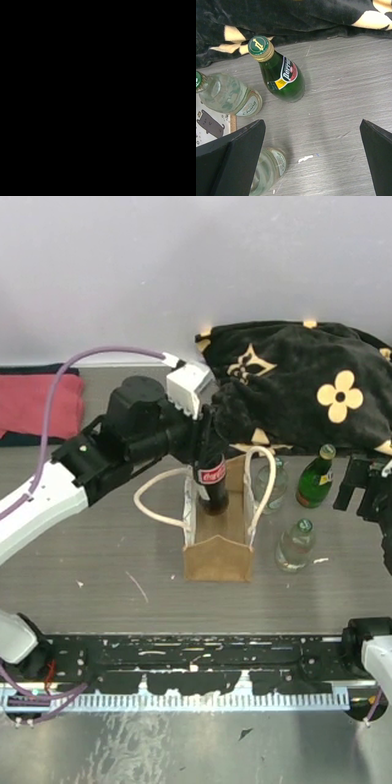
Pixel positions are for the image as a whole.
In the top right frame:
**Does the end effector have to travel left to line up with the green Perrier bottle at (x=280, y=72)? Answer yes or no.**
Yes

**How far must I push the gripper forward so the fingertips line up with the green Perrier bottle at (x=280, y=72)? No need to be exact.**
About 10 centimetres

